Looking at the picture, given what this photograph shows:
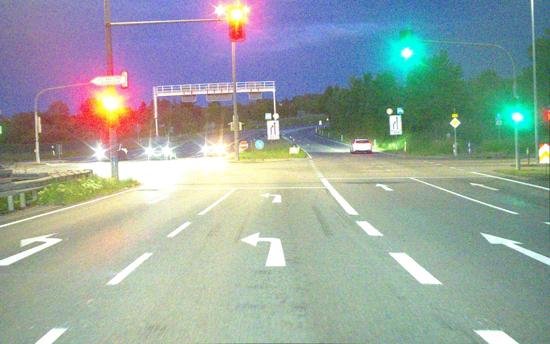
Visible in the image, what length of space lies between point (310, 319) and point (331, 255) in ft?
17.8

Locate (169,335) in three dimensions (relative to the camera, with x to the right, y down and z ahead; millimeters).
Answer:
(-852, 1366, 8065)

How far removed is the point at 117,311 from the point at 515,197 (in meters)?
21.4

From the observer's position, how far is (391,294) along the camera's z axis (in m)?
10.5

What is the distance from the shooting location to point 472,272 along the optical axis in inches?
482

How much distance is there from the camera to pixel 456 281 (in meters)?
11.3

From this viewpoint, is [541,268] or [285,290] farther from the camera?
[541,268]

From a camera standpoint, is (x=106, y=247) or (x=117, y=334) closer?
(x=117, y=334)

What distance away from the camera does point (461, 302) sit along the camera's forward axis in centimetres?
980

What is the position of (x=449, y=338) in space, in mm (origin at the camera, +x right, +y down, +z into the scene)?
(1436, 1375, 7975)

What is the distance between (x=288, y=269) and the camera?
1242 cm

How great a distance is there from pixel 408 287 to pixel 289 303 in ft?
5.71

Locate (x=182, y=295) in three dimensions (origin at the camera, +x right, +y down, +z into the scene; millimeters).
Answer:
(-956, 1321, 10282)

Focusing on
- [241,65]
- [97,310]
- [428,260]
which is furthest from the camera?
[241,65]

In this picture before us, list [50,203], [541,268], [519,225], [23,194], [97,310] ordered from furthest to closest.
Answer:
[50,203]
[23,194]
[519,225]
[541,268]
[97,310]

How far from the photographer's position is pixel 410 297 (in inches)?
398

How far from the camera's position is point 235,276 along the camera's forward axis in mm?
11711

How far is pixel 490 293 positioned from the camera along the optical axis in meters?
10.4

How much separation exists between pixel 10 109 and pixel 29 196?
4605cm

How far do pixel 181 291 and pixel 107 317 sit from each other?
1.77 m

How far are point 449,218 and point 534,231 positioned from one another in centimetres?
349

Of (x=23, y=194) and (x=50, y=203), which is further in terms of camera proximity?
(x=50, y=203)

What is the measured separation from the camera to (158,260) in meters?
13.3
